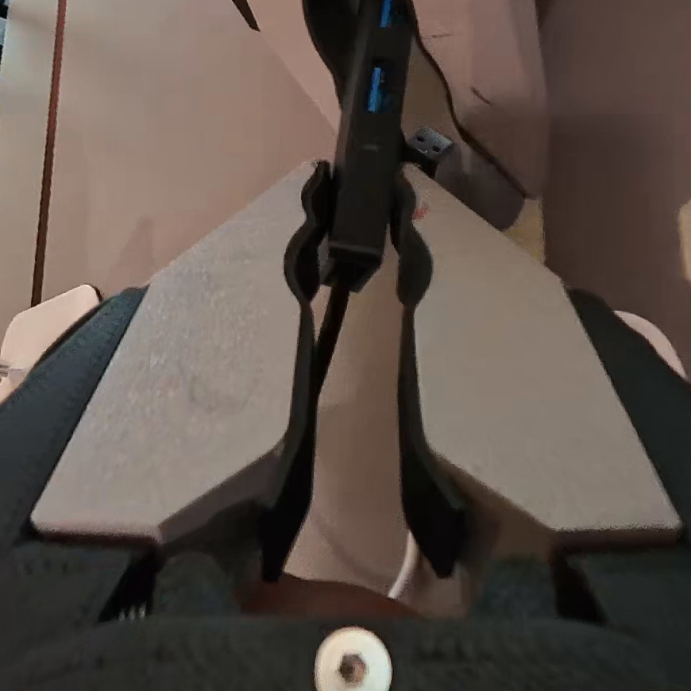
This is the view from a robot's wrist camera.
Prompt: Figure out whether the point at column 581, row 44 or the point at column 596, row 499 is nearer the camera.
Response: the point at column 596, row 499

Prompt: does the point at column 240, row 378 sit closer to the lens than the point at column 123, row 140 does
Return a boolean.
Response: true

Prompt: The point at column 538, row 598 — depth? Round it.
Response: approximately 6 cm

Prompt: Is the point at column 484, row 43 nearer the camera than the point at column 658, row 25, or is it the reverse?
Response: the point at column 484, row 43

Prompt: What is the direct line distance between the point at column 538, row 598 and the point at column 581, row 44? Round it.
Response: approximately 16 cm

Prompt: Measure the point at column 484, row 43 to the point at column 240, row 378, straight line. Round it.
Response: approximately 9 cm

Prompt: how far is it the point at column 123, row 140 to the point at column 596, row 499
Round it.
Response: approximately 39 cm

